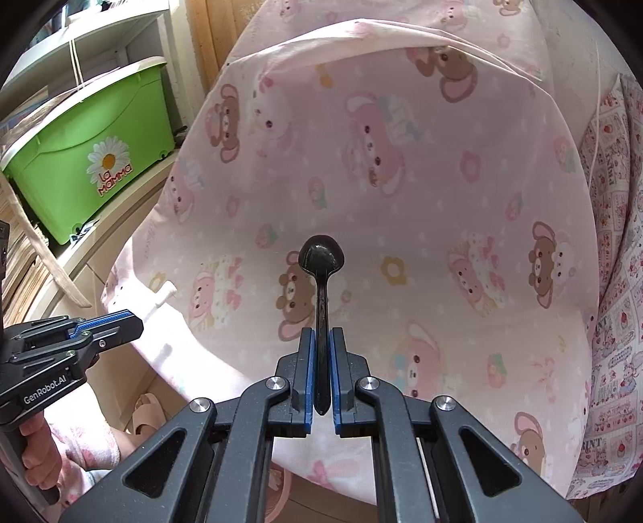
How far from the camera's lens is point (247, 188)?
0.890 ft

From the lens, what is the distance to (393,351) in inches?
7.14

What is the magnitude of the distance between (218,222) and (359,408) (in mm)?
281

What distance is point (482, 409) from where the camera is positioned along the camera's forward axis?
0.137 meters

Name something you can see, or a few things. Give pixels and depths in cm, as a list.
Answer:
- black spoon [322, 282]: 14.9 cm

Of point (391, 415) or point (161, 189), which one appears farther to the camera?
point (161, 189)

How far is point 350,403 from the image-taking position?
0.232 feet

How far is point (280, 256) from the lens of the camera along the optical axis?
0.851 feet

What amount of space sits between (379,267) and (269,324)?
0.385 feet

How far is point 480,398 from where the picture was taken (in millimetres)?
144

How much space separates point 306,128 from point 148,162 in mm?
494

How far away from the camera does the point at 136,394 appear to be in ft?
1.661

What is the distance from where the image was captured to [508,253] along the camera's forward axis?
20.0 cm

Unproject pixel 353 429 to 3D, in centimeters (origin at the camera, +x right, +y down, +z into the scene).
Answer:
(1.0, 4.9, 6.5)

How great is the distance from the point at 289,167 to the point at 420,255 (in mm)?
162

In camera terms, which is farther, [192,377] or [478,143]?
[192,377]

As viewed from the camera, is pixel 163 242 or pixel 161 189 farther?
pixel 161 189

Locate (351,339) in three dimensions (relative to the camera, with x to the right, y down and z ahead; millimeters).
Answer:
(24, 55, 192)
